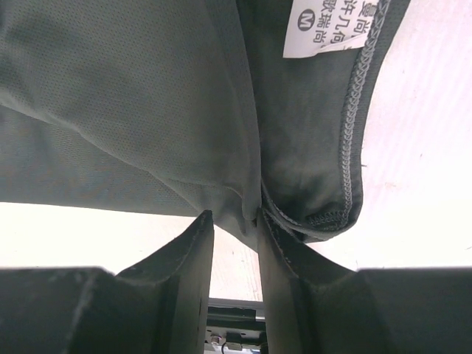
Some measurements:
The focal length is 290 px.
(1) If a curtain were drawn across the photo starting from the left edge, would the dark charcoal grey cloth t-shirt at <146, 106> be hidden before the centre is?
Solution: yes
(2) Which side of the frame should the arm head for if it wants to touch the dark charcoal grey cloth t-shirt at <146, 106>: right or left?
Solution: left
